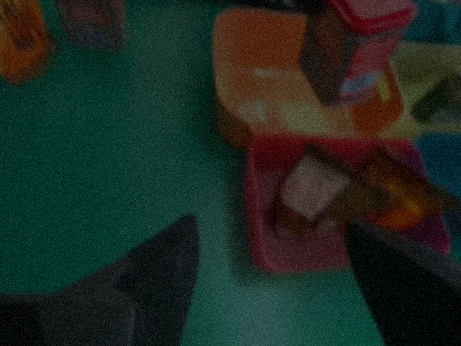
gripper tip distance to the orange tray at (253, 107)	29.6 cm
